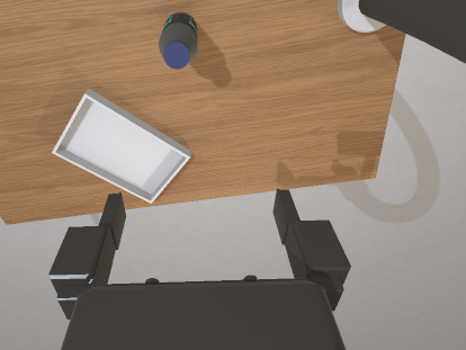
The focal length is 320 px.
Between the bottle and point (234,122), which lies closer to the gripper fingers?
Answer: The bottle.
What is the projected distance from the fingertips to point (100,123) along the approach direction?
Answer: 384 mm.
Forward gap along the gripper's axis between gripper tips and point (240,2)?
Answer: 392 mm.
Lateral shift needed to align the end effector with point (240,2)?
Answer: 66 mm to the right.
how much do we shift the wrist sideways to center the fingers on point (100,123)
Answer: 172 mm to the left.
